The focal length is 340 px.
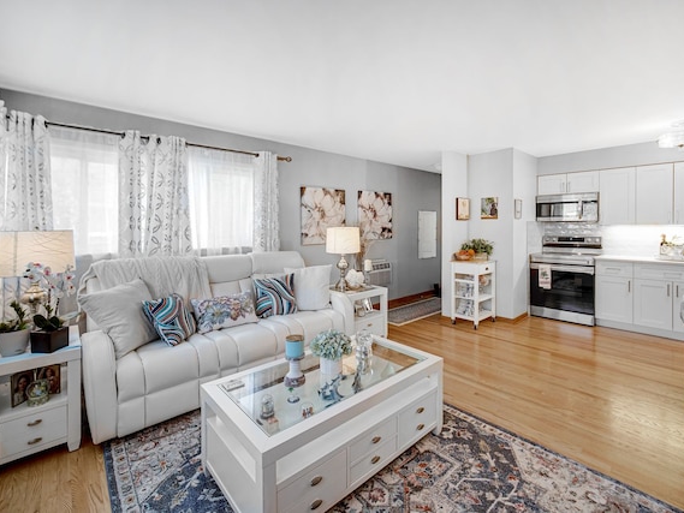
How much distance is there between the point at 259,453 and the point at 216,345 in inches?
54.5

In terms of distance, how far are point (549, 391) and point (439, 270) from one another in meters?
4.13

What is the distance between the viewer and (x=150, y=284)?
112 inches

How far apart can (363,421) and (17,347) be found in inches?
81.3

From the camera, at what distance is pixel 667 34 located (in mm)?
1839

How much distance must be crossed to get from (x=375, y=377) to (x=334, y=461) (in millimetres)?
542

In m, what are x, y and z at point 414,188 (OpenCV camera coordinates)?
(1.31, -1.24, 6.14)

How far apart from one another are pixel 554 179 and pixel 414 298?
2.92m

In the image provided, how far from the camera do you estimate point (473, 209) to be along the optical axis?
508 centimetres

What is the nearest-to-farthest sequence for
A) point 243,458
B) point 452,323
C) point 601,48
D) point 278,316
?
point 243,458 → point 601,48 → point 278,316 → point 452,323

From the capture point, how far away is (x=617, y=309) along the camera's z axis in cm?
435

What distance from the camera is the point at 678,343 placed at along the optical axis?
12.6 feet

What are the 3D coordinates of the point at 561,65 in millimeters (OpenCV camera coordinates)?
(1456, -1263, 2214)

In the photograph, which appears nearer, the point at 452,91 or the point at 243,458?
the point at 243,458

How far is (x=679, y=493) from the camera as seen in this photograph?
167 centimetres

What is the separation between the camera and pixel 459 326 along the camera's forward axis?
4.63 metres

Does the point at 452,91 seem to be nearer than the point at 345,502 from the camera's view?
No

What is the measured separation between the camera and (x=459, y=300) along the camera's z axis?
4.88 metres

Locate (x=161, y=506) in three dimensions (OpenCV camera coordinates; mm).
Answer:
(-874, 1215, 1683)

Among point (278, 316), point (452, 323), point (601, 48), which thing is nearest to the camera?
point (601, 48)

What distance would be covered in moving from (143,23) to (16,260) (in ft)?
5.12

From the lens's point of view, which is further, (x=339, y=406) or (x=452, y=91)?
(x=452, y=91)

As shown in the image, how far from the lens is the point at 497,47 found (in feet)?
6.56
